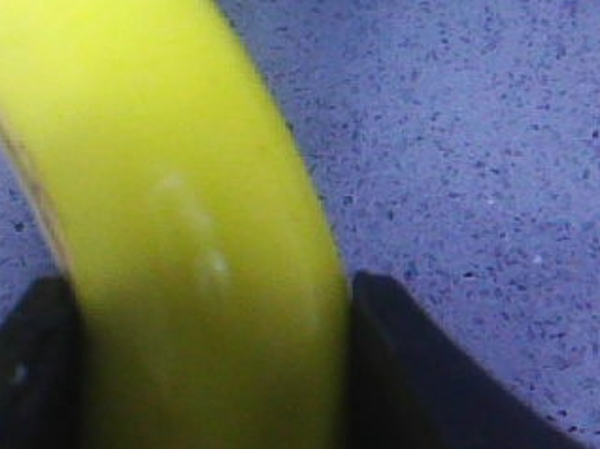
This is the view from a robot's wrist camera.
Could you estimate how far point column 42, row 366 is from the camera? Roughly is fine.
89 mm, roughly.
Distance of point column 251, row 129 from the lens? Roughly is fine.
109 mm.
What depth would a depth sensor at the camera report for point column 470, row 310? Roughly is fine.
Roughly 264 mm from the viewpoint.
Estimate the camera's range to point column 161, row 283. Roughly is fine.
It's roughly 105 mm from the lens.
